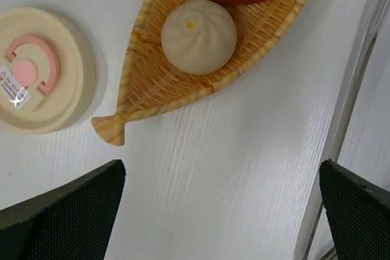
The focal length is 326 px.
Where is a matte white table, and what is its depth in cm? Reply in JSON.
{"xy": [212, 194], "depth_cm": 29.8}
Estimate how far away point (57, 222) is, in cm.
8.9
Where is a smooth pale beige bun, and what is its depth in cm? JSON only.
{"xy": [199, 37], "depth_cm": 23.5}
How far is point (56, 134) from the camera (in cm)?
31.3
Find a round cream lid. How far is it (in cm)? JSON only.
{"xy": [31, 70], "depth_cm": 28.9}
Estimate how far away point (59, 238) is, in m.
0.091
